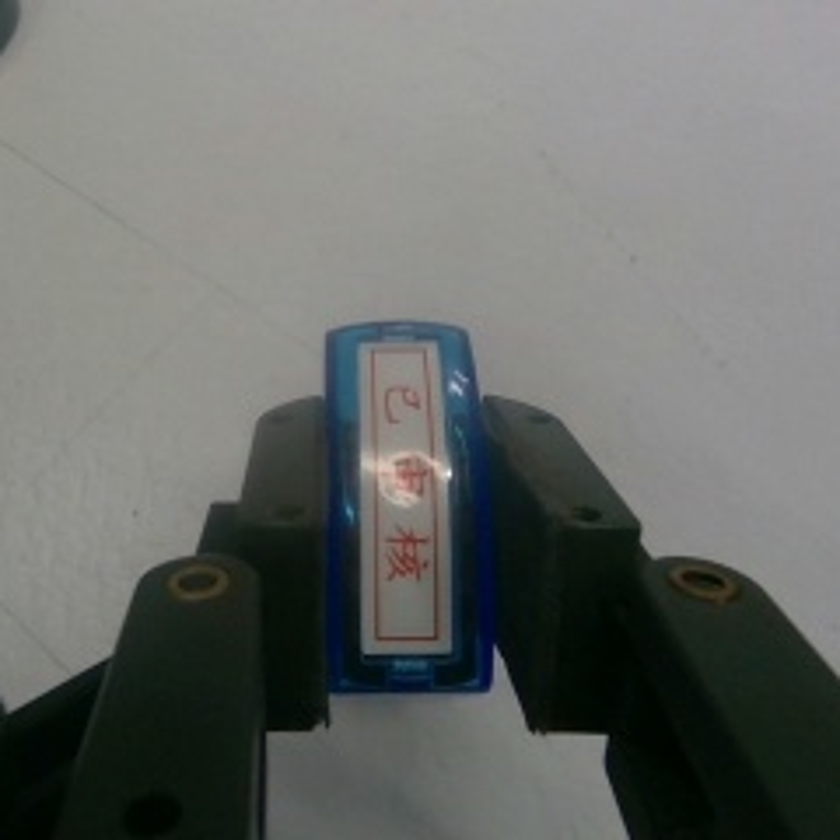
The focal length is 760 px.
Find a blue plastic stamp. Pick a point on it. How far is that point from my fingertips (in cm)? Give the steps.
Where the fingertips would meet: pixel (394, 463), depth ≈ 11.2 cm
Blue plastic stamp: pixel (411, 551), depth ≈ 8.7 cm
Forward = object depth - fingertip depth = 8.7 - 11.2 = -2.5 cm
Right of the fingertips ≈ 0.0 cm
Down from the fingertips ≈ 0.9 cm
Distance = √(forward² + right² + down²) = √((-2.5)² + 0.0² + 0.9²) = 2.7 cm
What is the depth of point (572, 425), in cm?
17.8
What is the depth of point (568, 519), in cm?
7.3
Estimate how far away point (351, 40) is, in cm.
23.6
